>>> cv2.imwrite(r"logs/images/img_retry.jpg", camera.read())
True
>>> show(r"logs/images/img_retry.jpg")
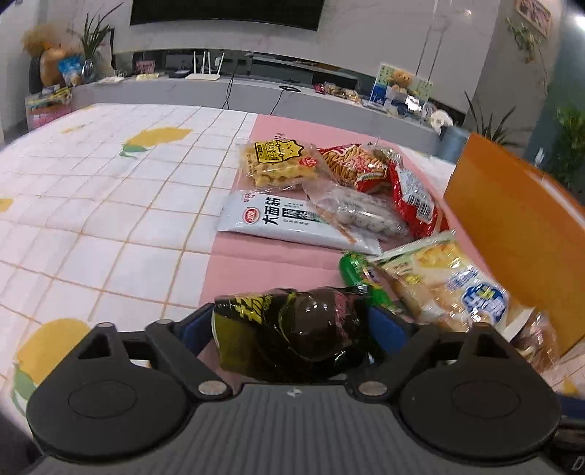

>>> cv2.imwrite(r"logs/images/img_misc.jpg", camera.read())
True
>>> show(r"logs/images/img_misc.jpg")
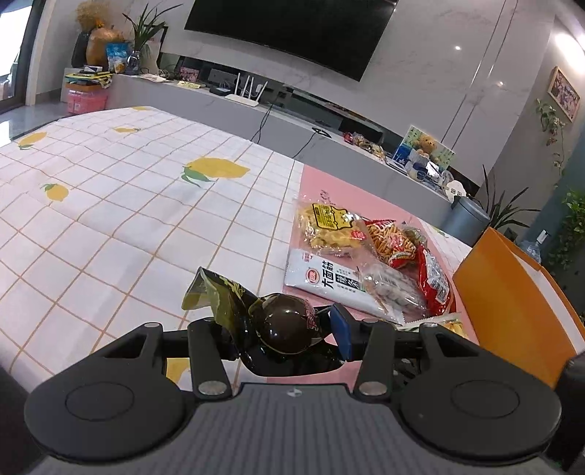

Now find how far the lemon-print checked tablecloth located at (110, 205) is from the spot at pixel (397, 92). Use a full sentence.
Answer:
The distance separating the spot at pixel (397, 92) and the lemon-print checked tablecloth located at (110, 205) is roughly 72.2in.
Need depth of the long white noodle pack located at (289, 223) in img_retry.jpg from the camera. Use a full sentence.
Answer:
The long white noodle pack located at (289, 223) in img_retry.jpg sits 9.3in from the camera.
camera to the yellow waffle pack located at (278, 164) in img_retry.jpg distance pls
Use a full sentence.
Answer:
The picture puts the yellow waffle pack located at (278, 164) in img_retry.jpg at a depth of 11.0in.
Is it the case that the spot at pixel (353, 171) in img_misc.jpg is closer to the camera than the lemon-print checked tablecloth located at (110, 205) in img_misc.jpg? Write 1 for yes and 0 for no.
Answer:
0
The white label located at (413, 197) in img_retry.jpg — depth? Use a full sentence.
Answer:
The white label located at (413, 197) in img_retry.jpg lies at roughly 10.0in from the camera.
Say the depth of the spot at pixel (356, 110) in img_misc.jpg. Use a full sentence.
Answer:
The distance between the lens and the spot at pixel (356, 110) in img_misc.jpg is 64.9in.
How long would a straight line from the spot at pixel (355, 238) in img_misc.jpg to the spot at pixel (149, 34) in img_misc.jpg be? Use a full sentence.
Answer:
A straight line from the spot at pixel (355, 238) in img_misc.jpg to the spot at pixel (149, 34) in img_misc.jpg would be 86.4in long.
